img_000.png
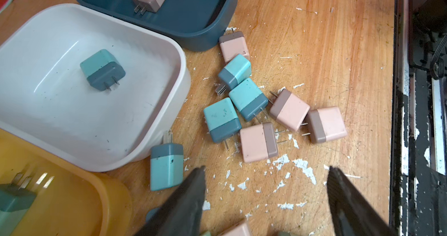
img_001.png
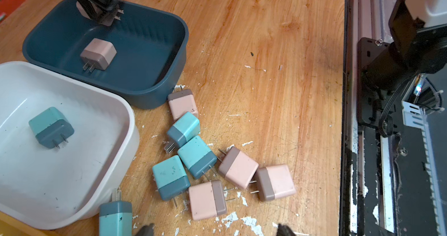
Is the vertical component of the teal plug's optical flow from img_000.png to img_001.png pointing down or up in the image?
Down
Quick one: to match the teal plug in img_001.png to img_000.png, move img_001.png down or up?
Up
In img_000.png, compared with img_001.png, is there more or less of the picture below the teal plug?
More
